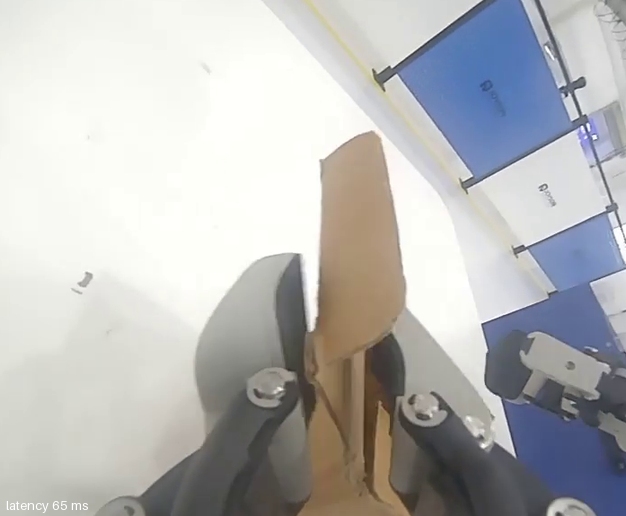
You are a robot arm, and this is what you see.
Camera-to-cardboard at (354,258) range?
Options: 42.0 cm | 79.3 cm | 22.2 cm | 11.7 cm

11.7 cm

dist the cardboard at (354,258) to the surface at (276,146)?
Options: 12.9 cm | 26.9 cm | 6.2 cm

26.9 cm

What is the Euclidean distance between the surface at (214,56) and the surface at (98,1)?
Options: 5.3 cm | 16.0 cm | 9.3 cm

9.3 cm

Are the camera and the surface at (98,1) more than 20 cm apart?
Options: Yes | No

Yes

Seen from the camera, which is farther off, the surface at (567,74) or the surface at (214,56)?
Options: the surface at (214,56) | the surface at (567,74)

the surface at (567,74)

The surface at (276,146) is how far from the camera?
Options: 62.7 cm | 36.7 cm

36.7 cm

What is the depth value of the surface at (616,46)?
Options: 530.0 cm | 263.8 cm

530.0 cm

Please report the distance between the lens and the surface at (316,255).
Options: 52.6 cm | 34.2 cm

34.2 cm

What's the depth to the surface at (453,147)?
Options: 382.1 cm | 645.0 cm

382.1 cm

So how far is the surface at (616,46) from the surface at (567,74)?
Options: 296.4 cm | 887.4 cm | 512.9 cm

296.4 cm

